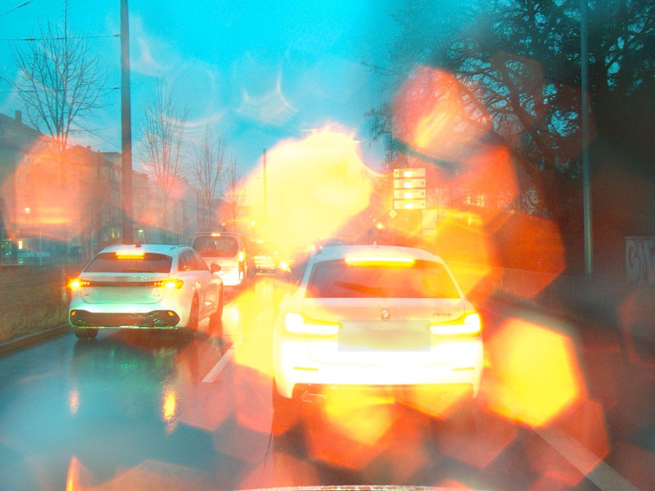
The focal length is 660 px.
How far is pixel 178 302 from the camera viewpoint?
32.0ft

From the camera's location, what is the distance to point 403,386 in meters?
5.08

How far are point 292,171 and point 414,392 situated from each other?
7.74 ft

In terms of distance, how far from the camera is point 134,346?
9641 millimetres

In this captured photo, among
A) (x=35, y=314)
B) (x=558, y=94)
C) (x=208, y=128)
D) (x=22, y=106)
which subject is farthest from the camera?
(x=208, y=128)

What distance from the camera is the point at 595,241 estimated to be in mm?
13219

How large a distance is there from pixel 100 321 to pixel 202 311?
5.98 feet

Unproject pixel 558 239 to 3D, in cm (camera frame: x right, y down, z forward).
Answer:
(634, -16, 1804)

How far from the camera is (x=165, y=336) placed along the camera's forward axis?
9.69 metres

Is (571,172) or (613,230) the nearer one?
(613,230)

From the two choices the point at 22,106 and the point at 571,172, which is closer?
the point at 22,106

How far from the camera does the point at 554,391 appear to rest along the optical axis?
494 centimetres

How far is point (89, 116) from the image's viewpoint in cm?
1494

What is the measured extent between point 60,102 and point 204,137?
68.3 ft

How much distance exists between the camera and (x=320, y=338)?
516cm

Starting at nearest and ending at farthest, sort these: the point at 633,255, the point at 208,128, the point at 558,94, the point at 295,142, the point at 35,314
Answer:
the point at 295,142 → the point at 633,255 → the point at 35,314 → the point at 558,94 → the point at 208,128

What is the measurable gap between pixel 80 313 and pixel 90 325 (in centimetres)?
30

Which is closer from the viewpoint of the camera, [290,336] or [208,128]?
[290,336]

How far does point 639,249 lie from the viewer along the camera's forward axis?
11.9 meters

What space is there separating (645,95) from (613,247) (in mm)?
5510

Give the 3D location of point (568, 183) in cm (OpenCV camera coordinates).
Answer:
(572, -140, 1557)

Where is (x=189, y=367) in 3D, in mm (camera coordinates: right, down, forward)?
(-2052, 1728, 9899)

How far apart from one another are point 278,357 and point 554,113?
41.4ft
